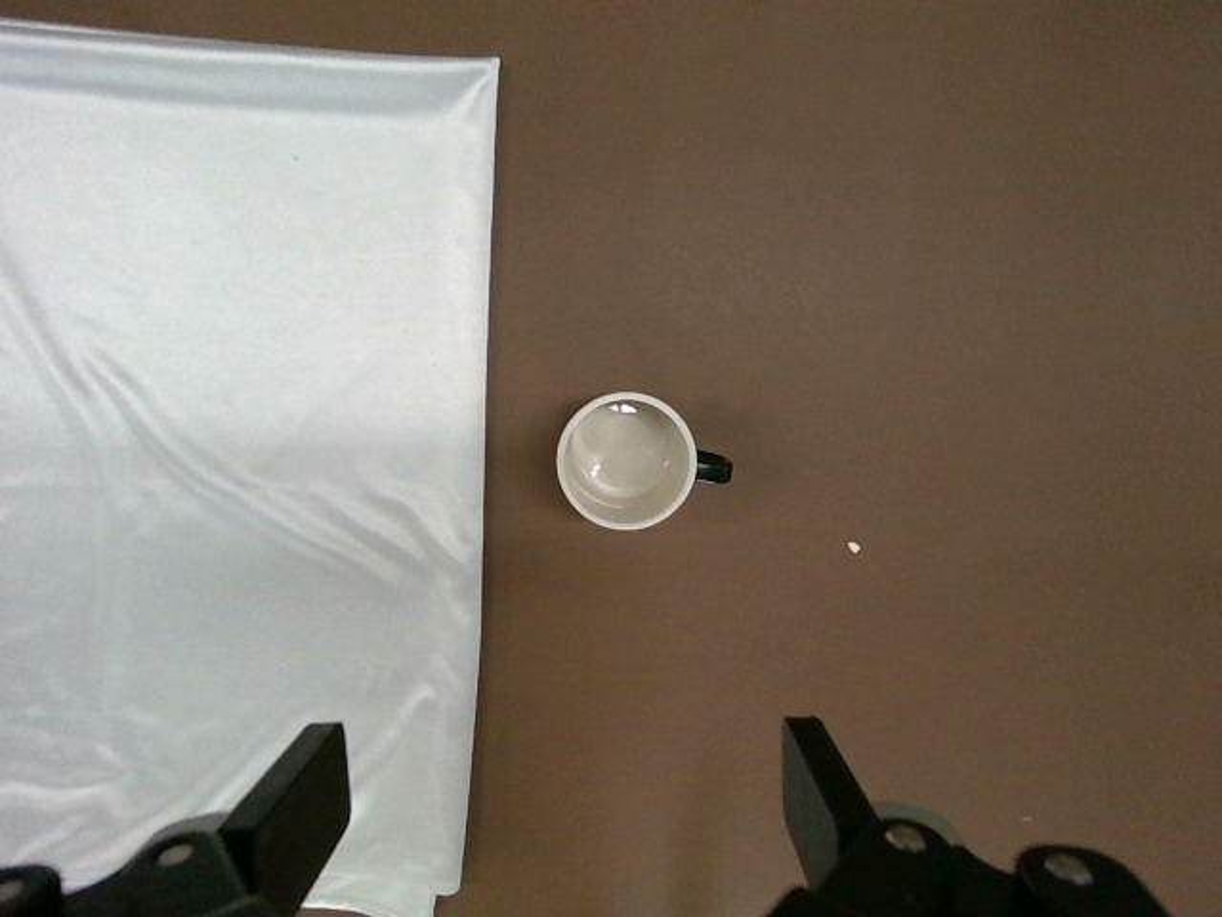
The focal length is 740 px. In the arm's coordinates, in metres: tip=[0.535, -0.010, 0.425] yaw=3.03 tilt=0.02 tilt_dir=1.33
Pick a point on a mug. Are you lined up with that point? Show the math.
Mug: at (625, 461)
Going straight down, the gripper lands at: (598, 464)
Gap right in the picture: about 0.022 m
Gap up in the picture: about 0.001 m
Picture right, in the arm's axes = (cos(yaw), sin(yaw)) = (cos(3.03), sin(3.03)) = (-0.994, 0.111)
Picture up, in the arm's axes = (-sin(yaw), cos(yaw)) = (-0.111, -0.994)
Move = gap right * picture right + gap up * picture up = 0.022 * (-0.994, 0.111) + 0.001 * (-0.111, -0.994) = (-0.022, 0.001) m
Target = tip + move = (0.535, -0.010) + (-0.022, 0.001) = (0.513, -0.009) m
Length of the move = sqrt((-0.022)^2 + 0.001^2) = 0.022 m
Lined up (within 0.02 m)? 0.022 >= 0.02, so no
